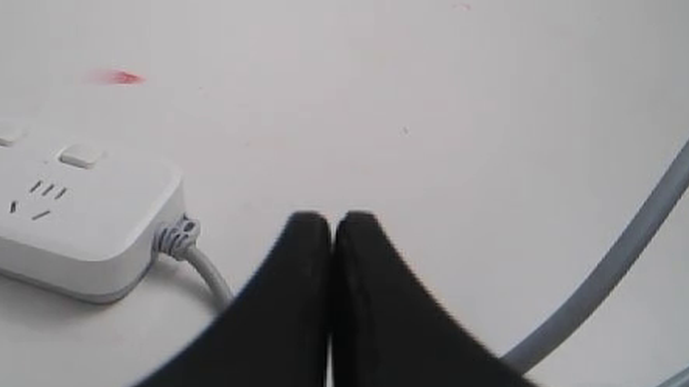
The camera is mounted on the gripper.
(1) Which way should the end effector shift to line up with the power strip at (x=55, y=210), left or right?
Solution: left
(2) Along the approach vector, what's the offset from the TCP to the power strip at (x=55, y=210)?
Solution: 19.2 cm
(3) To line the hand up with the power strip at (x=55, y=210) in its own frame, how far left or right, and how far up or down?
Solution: left by 11.4 cm, down by 9.0 cm
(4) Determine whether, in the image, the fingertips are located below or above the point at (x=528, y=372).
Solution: above
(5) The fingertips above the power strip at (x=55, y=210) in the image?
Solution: no
